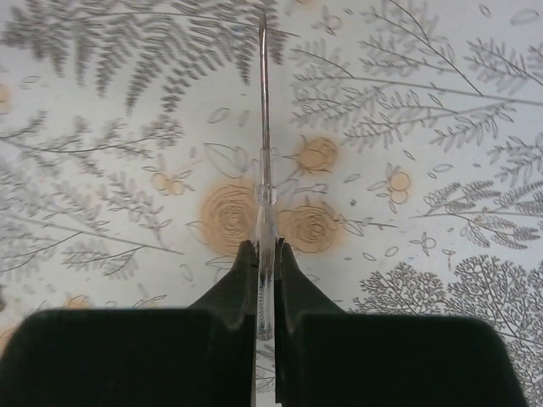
Can you tell how far the thin pick near <265, 119> is from the camera?
173 mm.
How far apart are the point at <262, 157> and the point at <131, 254> in real space, point to point?
96 mm.
Checking: how far is the point at <76, 271> from my camera right now?
201 mm.
If I'm looking through this camera, how far away is the point at <352, 127>?
169 mm.
